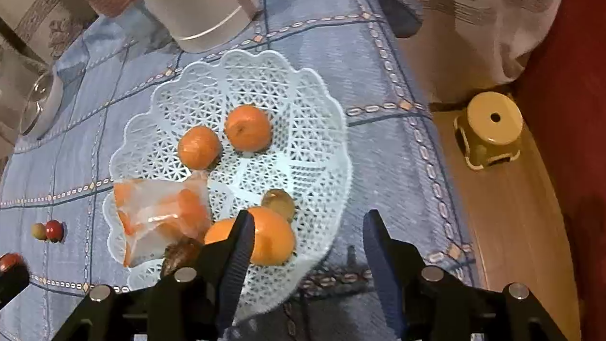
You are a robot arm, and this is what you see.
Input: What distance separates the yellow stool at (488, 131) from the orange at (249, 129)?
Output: I'd say 809 mm.
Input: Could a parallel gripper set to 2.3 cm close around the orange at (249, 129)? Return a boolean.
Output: false
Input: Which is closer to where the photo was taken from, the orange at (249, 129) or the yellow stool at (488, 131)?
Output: The orange is the nearer one.
